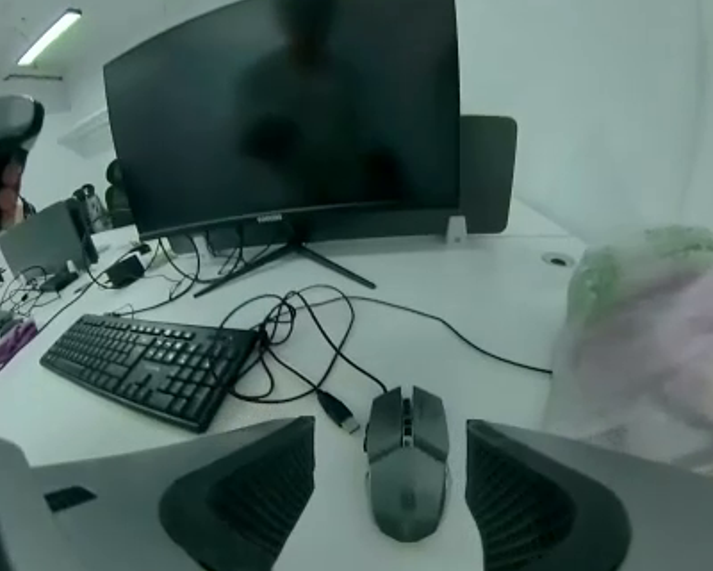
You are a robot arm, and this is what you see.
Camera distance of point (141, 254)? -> Around 66.6 cm
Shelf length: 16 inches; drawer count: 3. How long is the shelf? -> The shelf is 16 inches long.
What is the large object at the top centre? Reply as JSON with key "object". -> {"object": "monitor"}
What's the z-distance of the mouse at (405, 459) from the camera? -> Around 15.7 cm
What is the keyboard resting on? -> A white desk
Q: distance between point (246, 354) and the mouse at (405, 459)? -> Around 22.7 cm
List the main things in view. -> Monitor, keyboard, mouse, cables, plastic bag, desk
